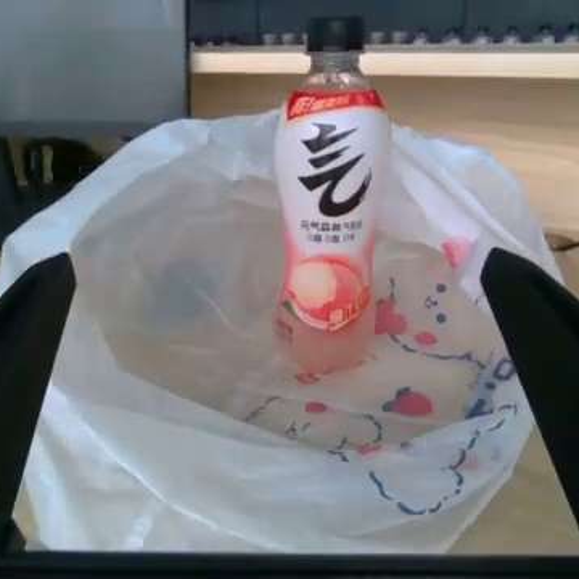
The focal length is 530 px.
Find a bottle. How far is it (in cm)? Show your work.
Location: (333, 142)
Edge pixels: (280, 195), (380, 195)
Size in pixels = 380 - 280 = 100 px
Real size: about 5.3 cm
Depth = focal length * real size / size in pixels = 530 * 5.3 / 100 = 28.1 cm
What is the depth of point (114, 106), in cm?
50.6
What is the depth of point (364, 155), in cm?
26.1
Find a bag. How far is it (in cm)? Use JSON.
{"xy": [208, 449], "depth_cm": 23.7}
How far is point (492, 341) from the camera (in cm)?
31.7
